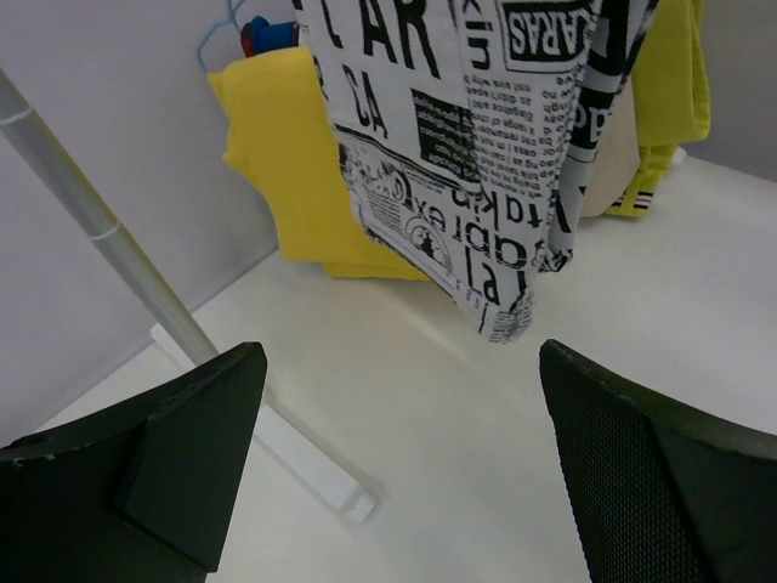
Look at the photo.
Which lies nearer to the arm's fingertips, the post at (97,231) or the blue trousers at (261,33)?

The post

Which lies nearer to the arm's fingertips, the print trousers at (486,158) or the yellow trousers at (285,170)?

The print trousers

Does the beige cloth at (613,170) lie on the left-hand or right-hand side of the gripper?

Right

